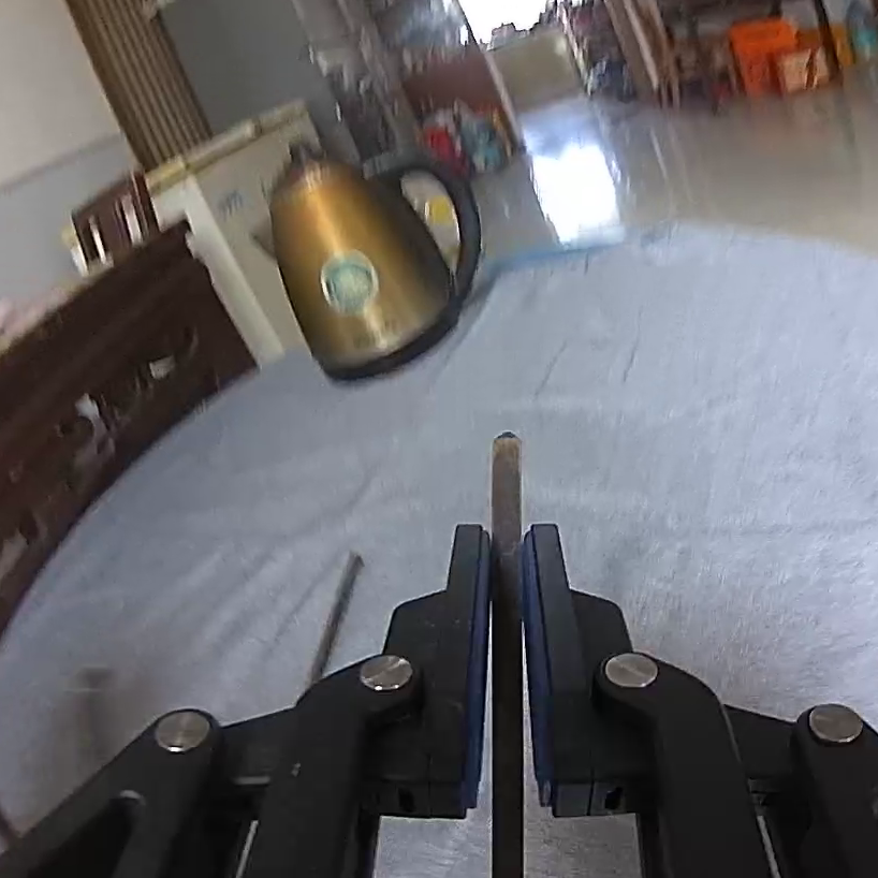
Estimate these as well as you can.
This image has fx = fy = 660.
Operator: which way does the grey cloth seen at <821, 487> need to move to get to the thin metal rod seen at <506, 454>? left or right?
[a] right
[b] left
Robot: [b] left
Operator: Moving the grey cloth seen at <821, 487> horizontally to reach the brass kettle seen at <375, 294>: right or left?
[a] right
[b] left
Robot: [b] left
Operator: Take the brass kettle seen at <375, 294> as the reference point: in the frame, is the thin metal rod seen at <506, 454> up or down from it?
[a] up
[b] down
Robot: [b] down
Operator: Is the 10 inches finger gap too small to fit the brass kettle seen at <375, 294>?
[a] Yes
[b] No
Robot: [b] No
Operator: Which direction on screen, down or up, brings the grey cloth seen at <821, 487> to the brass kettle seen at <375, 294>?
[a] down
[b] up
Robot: [b] up
